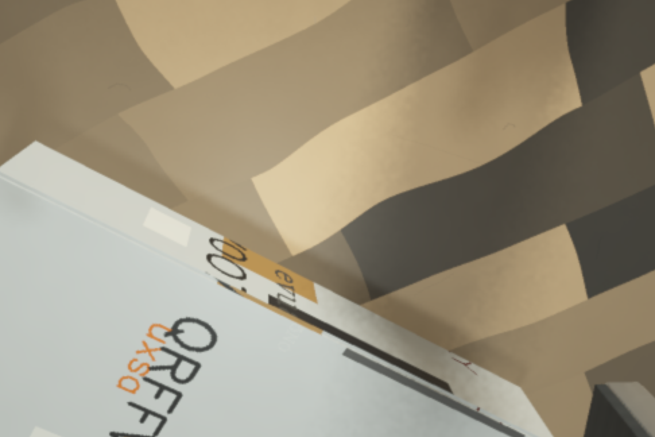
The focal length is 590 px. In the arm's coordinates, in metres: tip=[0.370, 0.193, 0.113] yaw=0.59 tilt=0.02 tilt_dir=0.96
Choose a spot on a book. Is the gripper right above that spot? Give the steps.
Book: at (197, 398)
Spot straight below the gripper: (263, 223)
Gap right in the picture ≈ -0.021 m
Gap up in the picture ≈ -0.042 m
Picture right, in the arm's axes = (cos(yaw), sin(yaw)) = (cos(0.59), sin(0.59)) = (0.831, 0.556)
Picture up, in the arm's axes = (-sin(yaw), cos(yaw)) = (-0.556, 0.831)
Move = gap right × picture right + gap up × picture up = -0.021 × (0.831, 0.556) + (-0.042) × (-0.556, 0.831) = (0.006, -0.047) m
New position = tip + move = (0.370, 0.193) + (0.006, -0.047) = (0.376, 0.146) m
Distance to move = √(0.006² + (-0.047)²) = 0.047 m
Lined up (within 0.02 m)? 0.047 ≥ 0.02, so no
